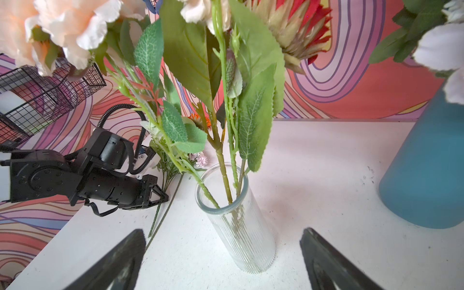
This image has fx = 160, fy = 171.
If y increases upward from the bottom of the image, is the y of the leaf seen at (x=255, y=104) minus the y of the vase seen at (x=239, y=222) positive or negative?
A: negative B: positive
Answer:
B: positive
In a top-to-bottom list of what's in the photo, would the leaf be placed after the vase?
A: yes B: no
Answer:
B: no
